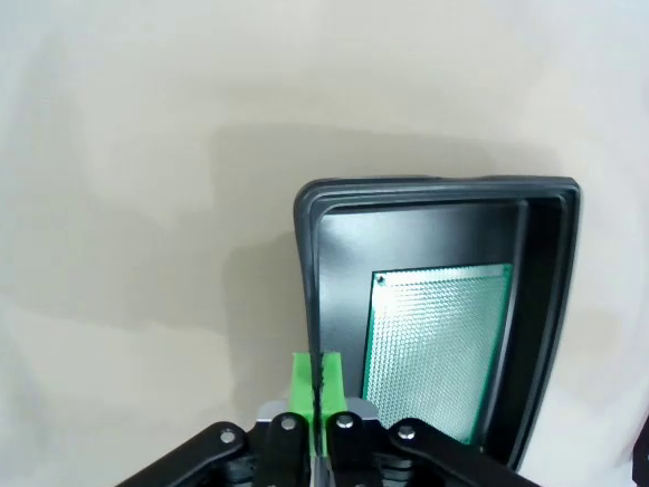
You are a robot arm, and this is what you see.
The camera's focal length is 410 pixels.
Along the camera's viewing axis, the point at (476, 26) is 0.162 m out.
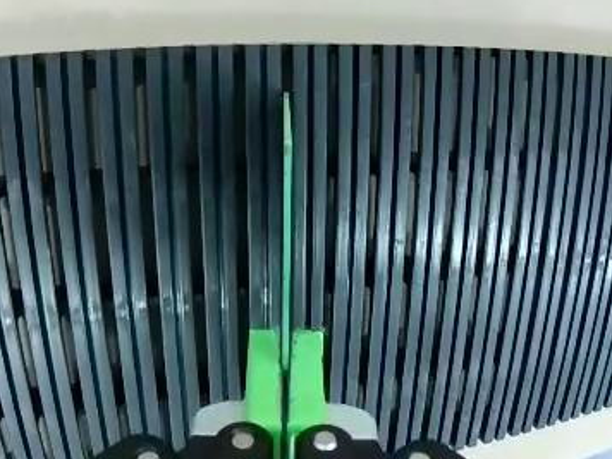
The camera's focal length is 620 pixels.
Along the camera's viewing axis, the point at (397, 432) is 0.257 m out.
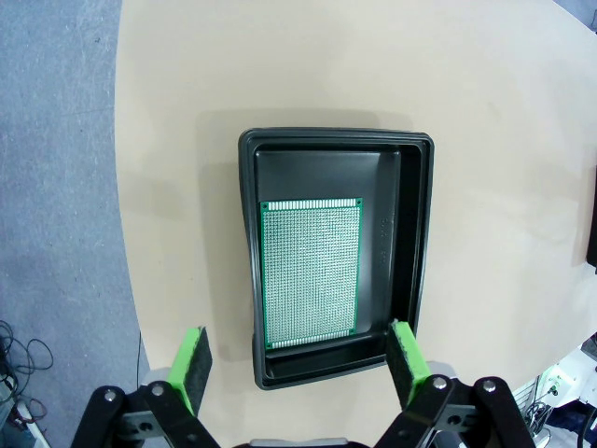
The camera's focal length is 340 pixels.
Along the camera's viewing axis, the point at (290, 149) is 0.221 m out.
